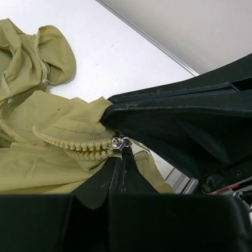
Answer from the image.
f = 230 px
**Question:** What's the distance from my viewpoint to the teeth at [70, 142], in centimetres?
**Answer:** Roughly 13.9 centimetres from the viewpoint.

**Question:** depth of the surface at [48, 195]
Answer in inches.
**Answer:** Close to 1.4 inches.

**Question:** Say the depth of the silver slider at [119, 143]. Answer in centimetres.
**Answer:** It's about 13.7 centimetres away.

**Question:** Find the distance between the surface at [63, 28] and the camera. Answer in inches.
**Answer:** 23.6 inches or so.

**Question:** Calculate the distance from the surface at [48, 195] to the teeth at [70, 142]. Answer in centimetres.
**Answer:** I'd say 10.7 centimetres.

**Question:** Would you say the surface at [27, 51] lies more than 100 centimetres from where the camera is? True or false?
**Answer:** False

